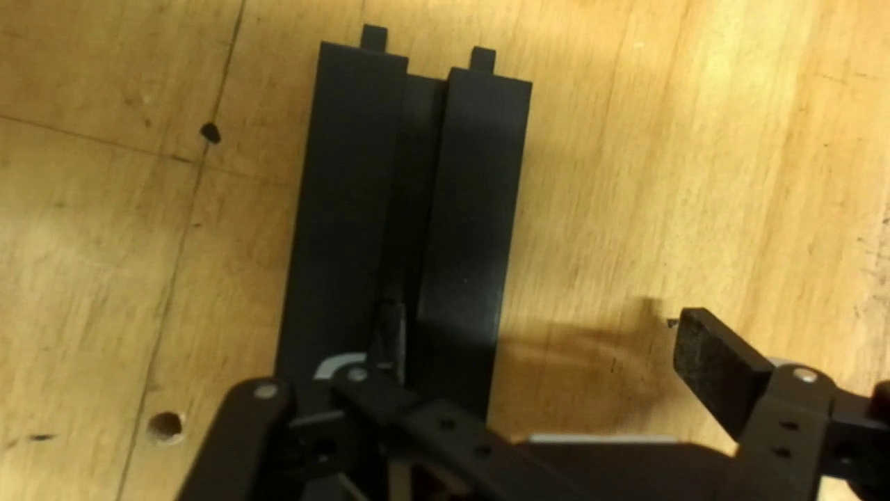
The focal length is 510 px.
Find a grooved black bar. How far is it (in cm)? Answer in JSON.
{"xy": [487, 101], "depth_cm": 15.5}
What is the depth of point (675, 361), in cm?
16.2
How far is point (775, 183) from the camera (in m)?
0.18
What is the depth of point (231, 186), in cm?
15.7
